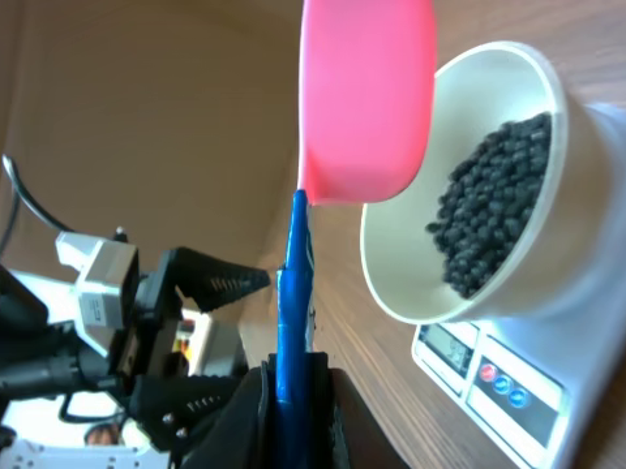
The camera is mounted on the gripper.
Quick one: the spot at pixel (x=586, y=229) or the spot at pixel (x=464, y=374), which is farther out from the camera?
The spot at pixel (x=464, y=374) is further away.
depth from camera for the spot at pixel (x=269, y=242)
That's 989 millimeters.
How far into the scene is the spot at pixel (x=308, y=375), counting from the camera?
Depth: 80 millimeters.
Compute the norm of the vector from the spot at pixel (x=464, y=374) to the spot at pixel (x=269, y=242).
Around 715 millimeters, point to point.
Which has the lower depth value, the spot at pixel (x=72, y=110) or the spot at pixel (x=256, y=381)?
The nearer one is the spot at pixel (x=256, y=381).
is the spot at pixel (x=244, y=222) closer than 2000 millimeters to the camera
Answer yes or no.
yes
